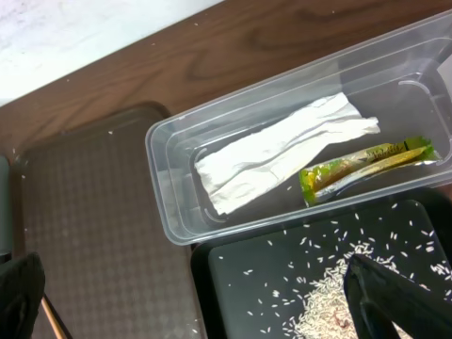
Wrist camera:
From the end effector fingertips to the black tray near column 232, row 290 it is 0.306 m.
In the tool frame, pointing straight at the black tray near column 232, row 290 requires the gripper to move down.
